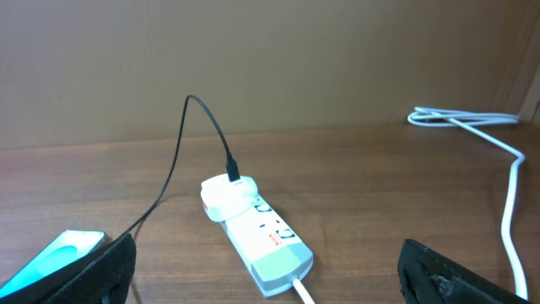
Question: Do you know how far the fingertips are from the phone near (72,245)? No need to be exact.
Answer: Distance is 0.36m.

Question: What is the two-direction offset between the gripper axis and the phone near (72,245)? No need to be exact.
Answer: It's 0.25m to the left and 0.18m down.

